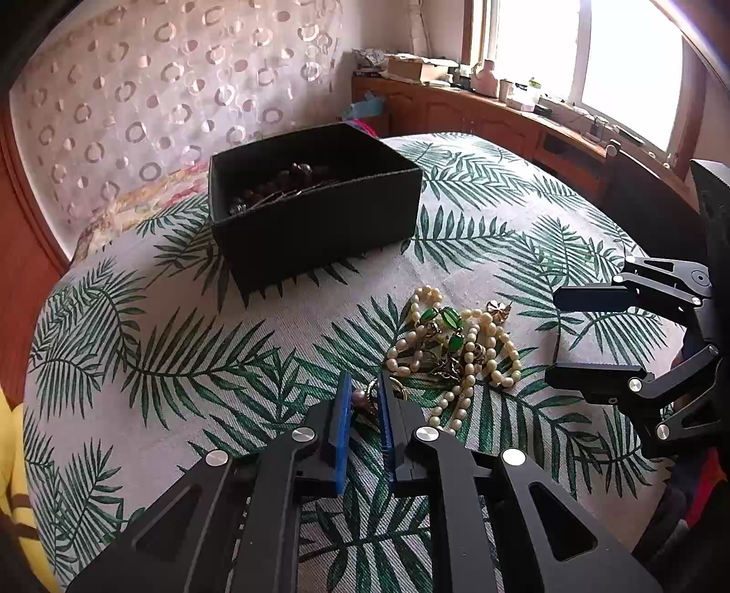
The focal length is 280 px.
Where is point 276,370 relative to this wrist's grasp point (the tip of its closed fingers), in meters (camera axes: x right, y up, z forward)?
(-0.045, 0.004, 0.008)

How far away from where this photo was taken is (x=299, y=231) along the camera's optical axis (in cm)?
15.2

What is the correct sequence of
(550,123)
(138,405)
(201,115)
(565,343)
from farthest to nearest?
(201,115) > (550,123) > (565,343) > (138,405)

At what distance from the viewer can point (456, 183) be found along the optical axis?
26.3 centimetres

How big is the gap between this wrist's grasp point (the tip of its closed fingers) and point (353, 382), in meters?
0.007

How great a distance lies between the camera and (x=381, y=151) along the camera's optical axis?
0.612ft

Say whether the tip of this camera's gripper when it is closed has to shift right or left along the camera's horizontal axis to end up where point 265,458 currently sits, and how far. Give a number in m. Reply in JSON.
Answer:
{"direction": "left", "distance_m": 0.027}

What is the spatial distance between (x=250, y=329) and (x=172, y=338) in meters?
0.058

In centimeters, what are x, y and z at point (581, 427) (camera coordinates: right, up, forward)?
(12.2, -6.6, 11.3)

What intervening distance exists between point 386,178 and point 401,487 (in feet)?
0.496

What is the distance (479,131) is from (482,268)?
4.606ft

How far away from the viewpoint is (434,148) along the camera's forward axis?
12.87 inches

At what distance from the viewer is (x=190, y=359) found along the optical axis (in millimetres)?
140

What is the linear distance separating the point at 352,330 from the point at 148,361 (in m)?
0.133

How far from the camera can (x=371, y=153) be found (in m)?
0.201

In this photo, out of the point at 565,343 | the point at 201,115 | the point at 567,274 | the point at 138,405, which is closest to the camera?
the point at 138,405

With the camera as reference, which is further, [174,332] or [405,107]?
[405,107]

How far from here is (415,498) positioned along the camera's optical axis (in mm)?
101

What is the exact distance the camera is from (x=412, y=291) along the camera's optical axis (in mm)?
172

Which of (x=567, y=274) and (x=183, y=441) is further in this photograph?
(x=567, y=274)

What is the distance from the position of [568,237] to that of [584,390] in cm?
18.2

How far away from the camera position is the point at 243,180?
0.216 m

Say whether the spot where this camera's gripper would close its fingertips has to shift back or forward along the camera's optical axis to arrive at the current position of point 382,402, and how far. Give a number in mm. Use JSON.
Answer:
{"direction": "back", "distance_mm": 31}

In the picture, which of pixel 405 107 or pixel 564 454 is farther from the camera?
pixel 405 107

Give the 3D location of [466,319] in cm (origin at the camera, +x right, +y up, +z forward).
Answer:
(5.7, -0.5, 15.1)

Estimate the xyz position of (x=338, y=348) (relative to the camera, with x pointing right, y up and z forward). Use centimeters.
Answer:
(-1.4, -2.0, 14.7)

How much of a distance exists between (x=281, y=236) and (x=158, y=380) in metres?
0.114
